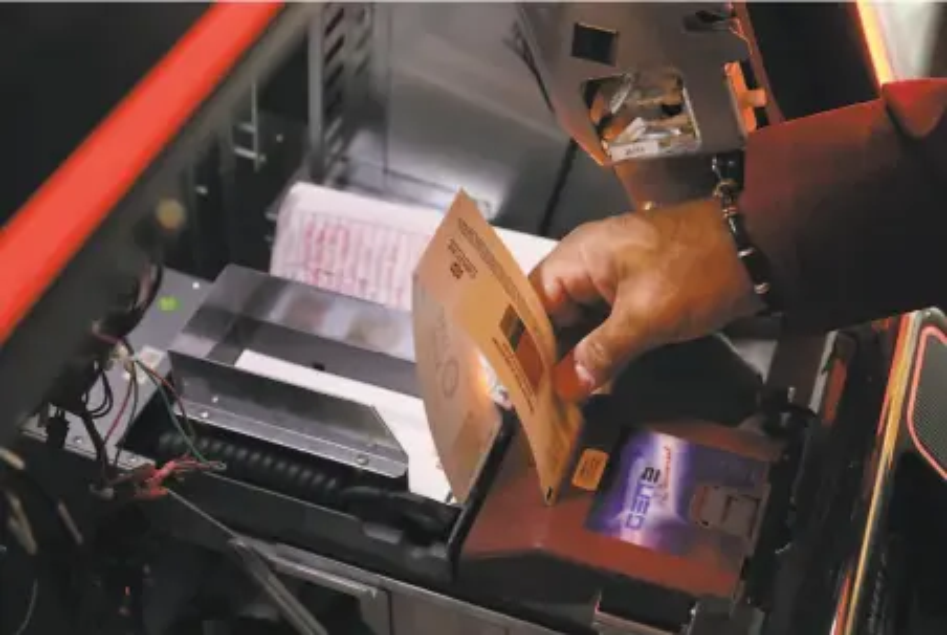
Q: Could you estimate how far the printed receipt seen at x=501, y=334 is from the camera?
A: 39.3 inches
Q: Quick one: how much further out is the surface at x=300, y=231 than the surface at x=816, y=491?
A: 6.7 inches
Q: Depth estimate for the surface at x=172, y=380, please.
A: 43.1 inches
